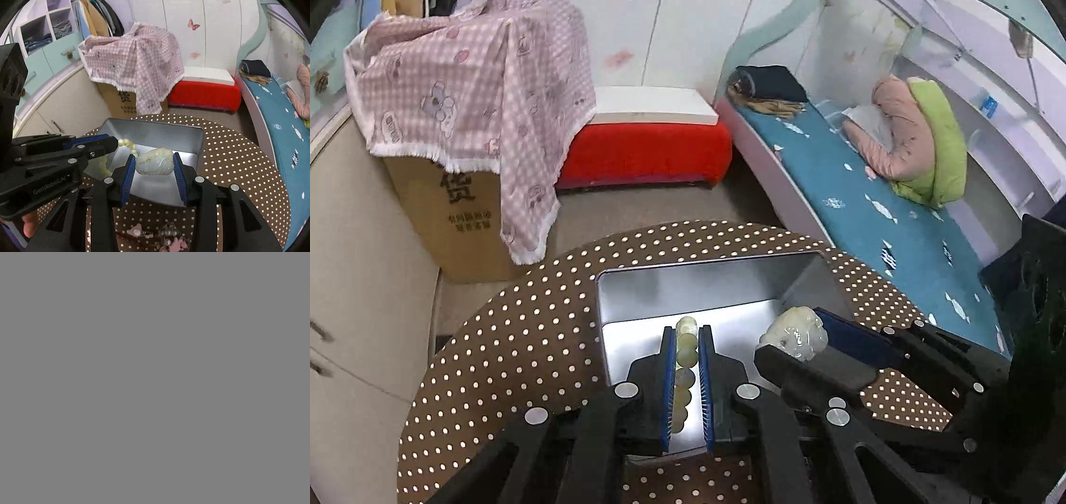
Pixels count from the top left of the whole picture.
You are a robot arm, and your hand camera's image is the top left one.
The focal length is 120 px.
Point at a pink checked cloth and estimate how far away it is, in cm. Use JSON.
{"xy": [135, 64], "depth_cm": 58.0}
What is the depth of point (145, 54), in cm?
57.6
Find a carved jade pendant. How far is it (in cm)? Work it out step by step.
Position in the image: (155, 164)
Endpoints: (155, 148), (155, 175)
Size in pixels = 175 - 148 = 27 px
Real size: about 2.7 cm
Depth = focal length * real size / size in pixels = 120 * 2.7 / 27 = 12.0 cm
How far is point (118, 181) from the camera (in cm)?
7.7
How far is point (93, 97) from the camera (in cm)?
83.6
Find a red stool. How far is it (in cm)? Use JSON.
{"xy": [203, 93], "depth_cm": 104.0}
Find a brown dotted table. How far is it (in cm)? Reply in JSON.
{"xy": [232, 165], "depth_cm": 15.8}
